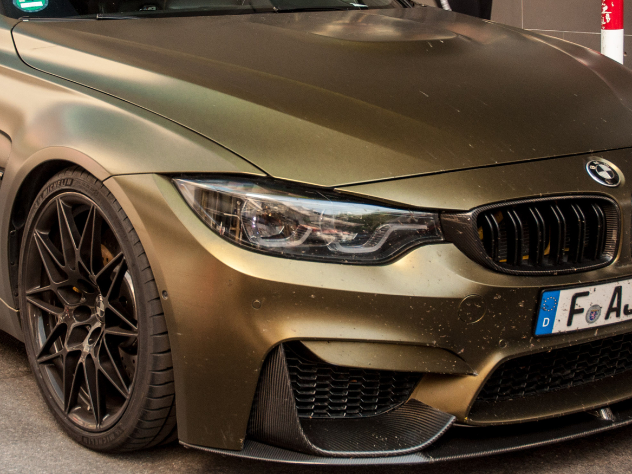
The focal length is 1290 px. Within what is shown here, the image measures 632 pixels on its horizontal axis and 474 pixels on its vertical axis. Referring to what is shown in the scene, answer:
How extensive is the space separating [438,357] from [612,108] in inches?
38.7

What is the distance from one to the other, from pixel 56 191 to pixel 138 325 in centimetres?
48

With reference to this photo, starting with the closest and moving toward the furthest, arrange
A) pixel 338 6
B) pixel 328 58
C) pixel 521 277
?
pixel 521 277, pixel 328 58, pixel 338 6

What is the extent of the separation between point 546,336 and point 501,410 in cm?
20

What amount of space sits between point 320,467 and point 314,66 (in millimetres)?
1086

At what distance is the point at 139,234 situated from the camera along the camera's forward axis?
10.1ft

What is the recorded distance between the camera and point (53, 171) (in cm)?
343

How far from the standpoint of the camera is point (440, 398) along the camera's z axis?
3007mm

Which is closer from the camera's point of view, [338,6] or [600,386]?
[600,386]

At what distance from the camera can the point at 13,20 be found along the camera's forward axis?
382 centimetres

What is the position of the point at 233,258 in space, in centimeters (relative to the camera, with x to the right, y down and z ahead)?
(-19, 5, 294)

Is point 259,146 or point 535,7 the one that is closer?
point 259,146

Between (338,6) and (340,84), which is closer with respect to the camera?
(340,84)

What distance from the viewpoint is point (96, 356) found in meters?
3.32

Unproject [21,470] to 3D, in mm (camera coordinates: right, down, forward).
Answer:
(-753, 596, 3301)

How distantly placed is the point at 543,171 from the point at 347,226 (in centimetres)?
52

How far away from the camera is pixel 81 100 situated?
3375mm

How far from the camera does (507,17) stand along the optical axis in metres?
9.54

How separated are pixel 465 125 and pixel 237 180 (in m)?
0.62

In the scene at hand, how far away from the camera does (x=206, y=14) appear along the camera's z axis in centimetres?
408

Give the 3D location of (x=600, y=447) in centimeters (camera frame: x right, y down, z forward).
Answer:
(74, 55, 342)

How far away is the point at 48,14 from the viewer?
3.88 m

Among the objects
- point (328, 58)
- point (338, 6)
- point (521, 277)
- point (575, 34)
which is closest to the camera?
point (521, 277)
